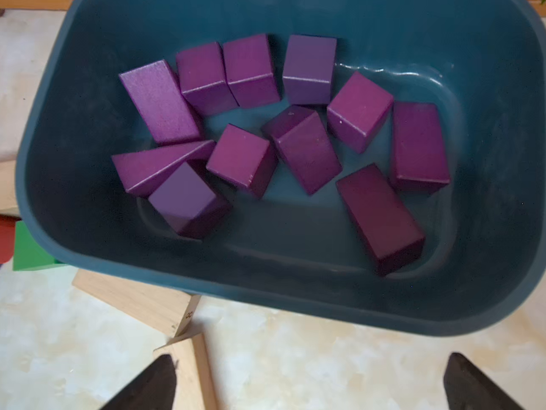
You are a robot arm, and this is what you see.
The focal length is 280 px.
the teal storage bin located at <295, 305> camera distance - 12 cm
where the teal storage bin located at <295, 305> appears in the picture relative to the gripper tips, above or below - above
